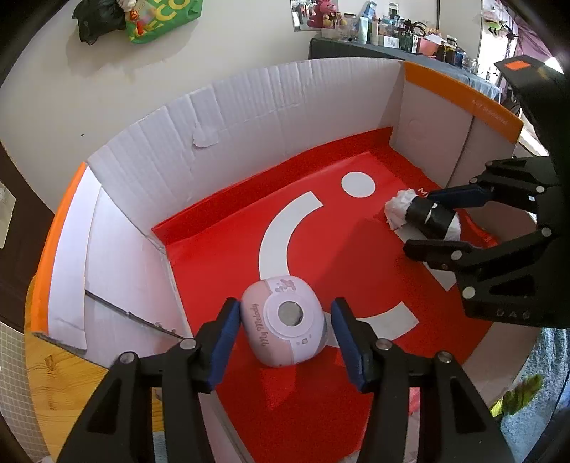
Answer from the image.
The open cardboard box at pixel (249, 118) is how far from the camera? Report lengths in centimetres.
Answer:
13.7 cm from the camera.
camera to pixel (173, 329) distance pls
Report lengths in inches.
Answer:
Roughly 4.9 in.
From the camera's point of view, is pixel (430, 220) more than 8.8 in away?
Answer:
No.
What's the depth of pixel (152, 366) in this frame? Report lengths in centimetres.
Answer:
Estimated at 6.3 cm.
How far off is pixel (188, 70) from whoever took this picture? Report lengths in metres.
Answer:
That's 0.351 m.
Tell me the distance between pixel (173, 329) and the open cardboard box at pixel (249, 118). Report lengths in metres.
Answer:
About 0.156 m.
